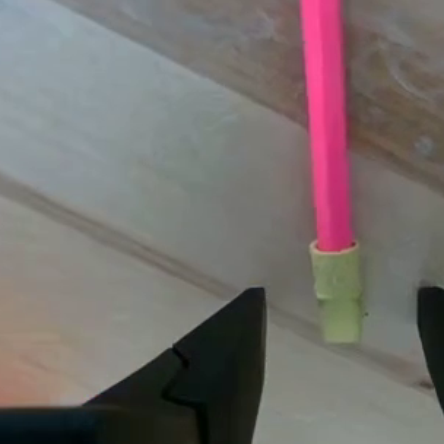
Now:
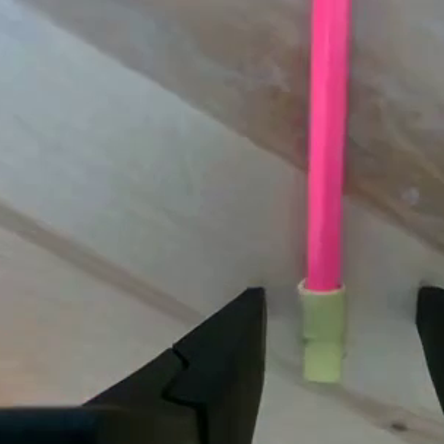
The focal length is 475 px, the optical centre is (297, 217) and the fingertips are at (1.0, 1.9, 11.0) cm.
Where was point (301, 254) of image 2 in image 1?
[311, 213]
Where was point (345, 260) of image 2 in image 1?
[356, 218]
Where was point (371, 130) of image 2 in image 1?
[375, 78]
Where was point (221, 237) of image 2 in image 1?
[229, 201]
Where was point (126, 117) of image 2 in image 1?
[123, 87]
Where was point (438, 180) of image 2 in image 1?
out of view
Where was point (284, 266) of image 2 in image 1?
[297, 229]
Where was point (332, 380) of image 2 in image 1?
[352, 340]
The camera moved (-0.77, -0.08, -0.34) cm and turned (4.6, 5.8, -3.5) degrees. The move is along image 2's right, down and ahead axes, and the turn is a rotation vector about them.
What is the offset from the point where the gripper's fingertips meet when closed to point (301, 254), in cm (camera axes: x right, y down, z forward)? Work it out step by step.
Same point in image 1: (311, 213)
Lens distortion: small
Without the rotation = (311, 213) rotated by (-4.6, -5.8, 3.5) degrees = (262, 251)
Shift in x = 262 - 301 = -39 px
Pixels from centre = 262 - 297 = -35 px
Depth = (focal length × move right - pixels from centre × move ahead) / shift = (475 × (-0.77) - (-35) × (-0.34)) / (-39) = (-365.75 - 11.9) / (-39) = -377.65 / (-39) = 9.7 cm
Right of the camera = (x - centre x) × depth / focal length = (301 - 297) × 9.7 / 475 = 0.1 cm
Down from the camera = (y - centre y) × depth / focal length = (254 - 217) × 9.7 / 475 = 0.8 cm
Offset = (right, down, depth) - fingertips = (0.1, 0.8, 9.7) - (1.0, 1.9, 11.0) = (-0.9, -1.1, -1.3) cm
Between the fingers? maybe
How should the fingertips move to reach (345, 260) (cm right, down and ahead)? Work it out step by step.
Same point in image 1: (356, 218)
Lens distortion: small
Without the rotation = (356, 218) rotated by (-4.6, -5.8, 3.5) degrees = (306, 258)
Shift in x = 306 - 345 = -39 px
Pixels from centre = 306 - 297 = 9 px
Depth = (focal length × move right - pixels from centre × move ahead) / shift = (475 × (-0.77) - 9 × (-0.34)) / (-39) = (-365.75 - (-3.06)) / (-39) = -362.69 / (-39) = 9.3 cm
Right of the camera = (x - centre x) × depth / focal length = (345 - 297) × 9.3 / 475 = 0.9 cm
Down from the camera = (y - centre y) × depth / focal length = (260 - 217) × 9.3 / 475 = 0.8 cm
Offset = (right, down, depth) - fingertips = (0.9, 0.8, 9.3) - (1.0, 1.9, 11.0) = (-0.1, -1.1, -1.7) cm
Between the fingers? maybe
